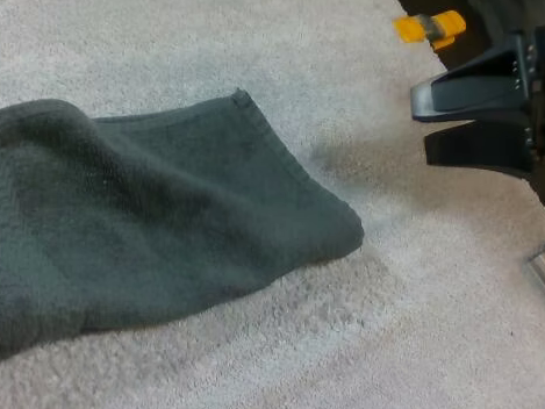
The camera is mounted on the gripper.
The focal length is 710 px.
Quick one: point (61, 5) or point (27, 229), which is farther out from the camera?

Point (61, 5)

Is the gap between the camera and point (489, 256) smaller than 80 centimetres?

Yes

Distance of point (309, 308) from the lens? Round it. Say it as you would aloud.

Forty-five centimetres

